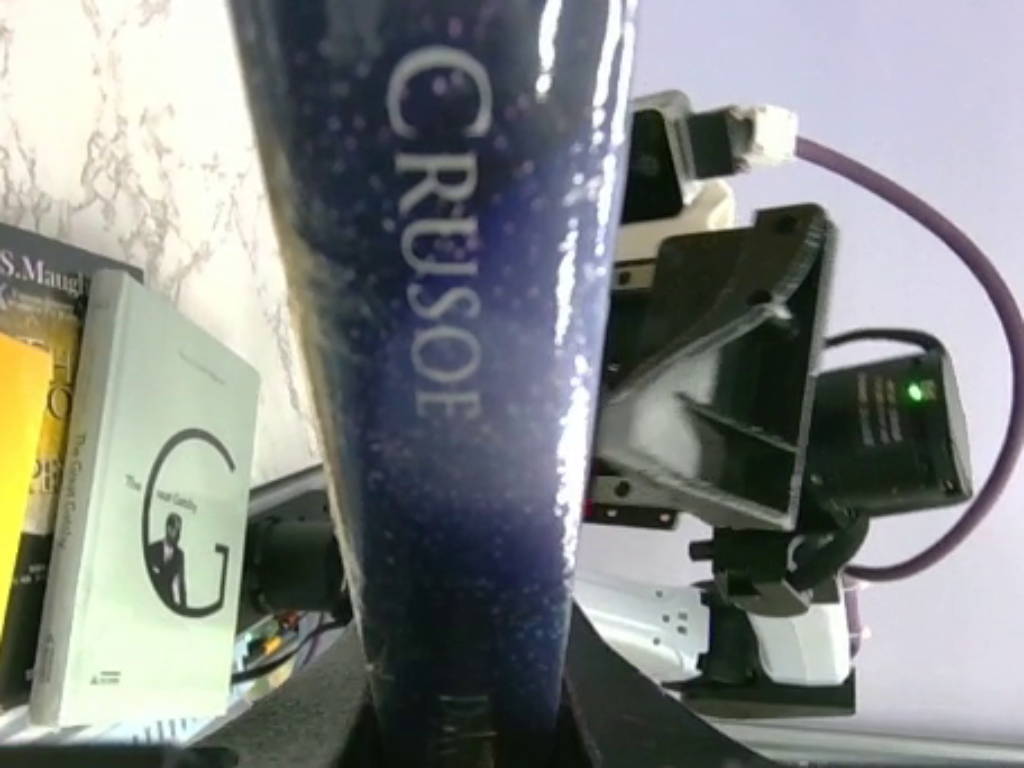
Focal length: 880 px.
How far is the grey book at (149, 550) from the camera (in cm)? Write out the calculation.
True size ≈ 21.1 cm
Endpoints: (126, 719), (183, 317)
Apparent size = √((183 − 126)² + (719 − 317)²) = 406 px
Depth = focal length × true size / apparent size = 880 × 21.1 / 406 = 45.7 cm
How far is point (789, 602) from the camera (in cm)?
38.8
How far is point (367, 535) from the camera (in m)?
0.073
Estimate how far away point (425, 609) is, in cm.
7.7
